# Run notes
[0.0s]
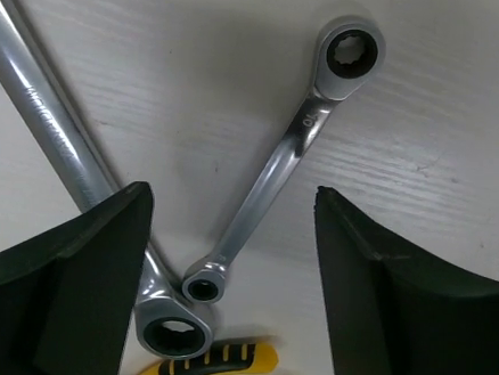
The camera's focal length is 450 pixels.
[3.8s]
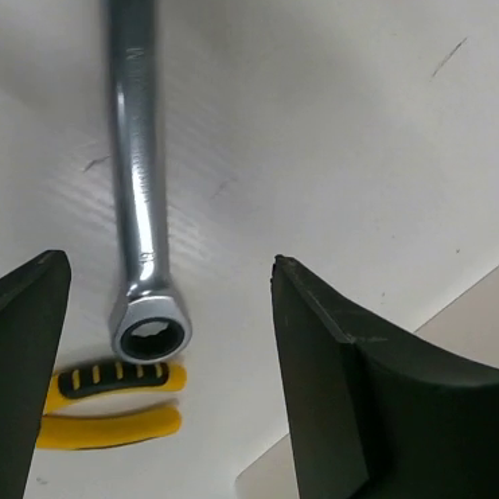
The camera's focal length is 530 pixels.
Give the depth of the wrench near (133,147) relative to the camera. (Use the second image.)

18.0 cm

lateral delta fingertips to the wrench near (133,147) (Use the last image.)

1.2 cm left

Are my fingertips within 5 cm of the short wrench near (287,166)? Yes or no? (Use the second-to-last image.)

yes

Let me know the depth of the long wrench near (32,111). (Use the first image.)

15.6 cm

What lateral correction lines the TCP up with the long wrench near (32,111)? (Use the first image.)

7.0 cm left

